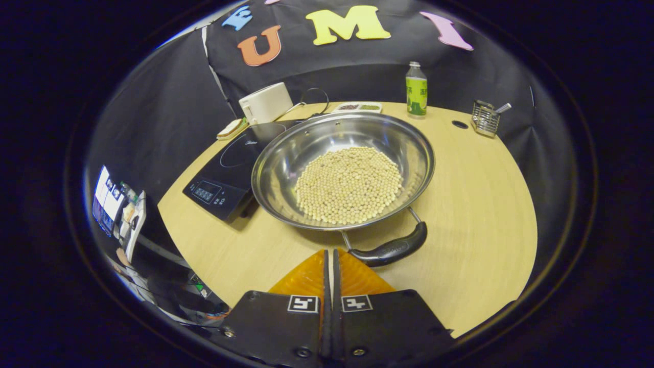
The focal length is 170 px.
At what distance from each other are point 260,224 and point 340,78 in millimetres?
722

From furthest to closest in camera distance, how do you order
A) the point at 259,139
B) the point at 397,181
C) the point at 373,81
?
the point at 373,81 > the point at 259,139 > the point at 397,181

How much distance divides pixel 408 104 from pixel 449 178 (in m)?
0.311

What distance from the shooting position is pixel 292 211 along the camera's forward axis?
228 mm

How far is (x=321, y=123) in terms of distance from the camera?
0.311m

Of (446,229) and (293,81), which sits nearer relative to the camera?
(446,229)

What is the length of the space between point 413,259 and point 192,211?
510 mm

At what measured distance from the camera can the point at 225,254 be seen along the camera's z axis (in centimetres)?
22.9

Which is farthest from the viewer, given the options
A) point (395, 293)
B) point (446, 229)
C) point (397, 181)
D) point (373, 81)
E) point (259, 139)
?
point (373, 81)

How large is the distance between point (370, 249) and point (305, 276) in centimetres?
12.4

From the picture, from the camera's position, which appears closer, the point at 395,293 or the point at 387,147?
the point at 395,293

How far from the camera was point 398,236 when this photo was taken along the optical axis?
198 mm

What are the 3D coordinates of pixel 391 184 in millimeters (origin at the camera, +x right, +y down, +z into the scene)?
(97, -6, 237)

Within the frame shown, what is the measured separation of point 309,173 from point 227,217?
17.0 cm

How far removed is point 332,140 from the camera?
0.320 meters

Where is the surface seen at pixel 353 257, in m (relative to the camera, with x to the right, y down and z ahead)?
(0.021, 0.064, 0.121)

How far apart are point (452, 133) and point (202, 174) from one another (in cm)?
68.3

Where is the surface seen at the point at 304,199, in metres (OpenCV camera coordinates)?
(-0.037, 0.021, 0.255)

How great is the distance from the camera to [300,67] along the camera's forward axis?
55.7 cm

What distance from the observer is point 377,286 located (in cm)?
8.2

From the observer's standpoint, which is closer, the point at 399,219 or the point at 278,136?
the point at 399,219

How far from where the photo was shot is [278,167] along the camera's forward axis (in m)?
0.278

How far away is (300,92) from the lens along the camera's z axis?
68.5cm
